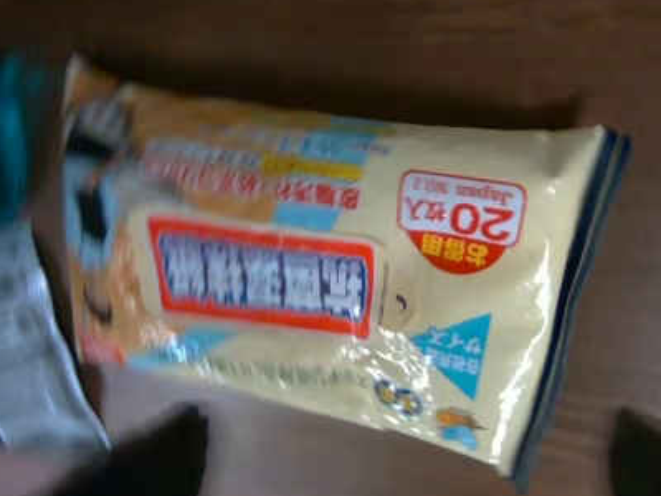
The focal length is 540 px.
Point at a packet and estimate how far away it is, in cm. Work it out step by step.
Location: (331, 262)
Edges: (67, 162), (569, 310)
Apparent size = sqrt((569 - 67)^2 + (310 - 162)^2) = 523 px
Real size ≈ 19.1 cm
Depth = focal length * real size / apparent size = 540 * 19.1 / 523 = 19.7 cm
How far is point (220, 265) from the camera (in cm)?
19.3
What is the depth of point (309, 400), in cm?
20.5
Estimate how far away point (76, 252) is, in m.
0.216
